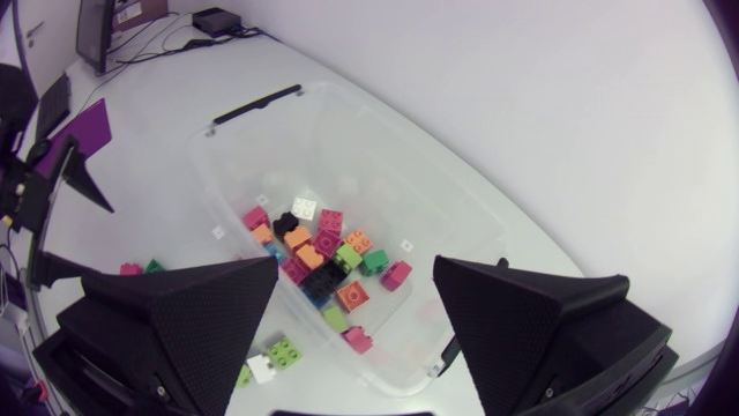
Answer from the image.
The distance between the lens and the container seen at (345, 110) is 11.5 in.
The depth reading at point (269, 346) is 10.6 in.
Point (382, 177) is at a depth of 11.8 in.
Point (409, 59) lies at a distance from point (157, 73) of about 27.1 in.
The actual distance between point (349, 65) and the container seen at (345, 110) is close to 15.9 in.
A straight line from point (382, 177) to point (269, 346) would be 9.8 in long.
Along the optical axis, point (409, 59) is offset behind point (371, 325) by 7.7 in.
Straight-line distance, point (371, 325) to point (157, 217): 14.1 in.
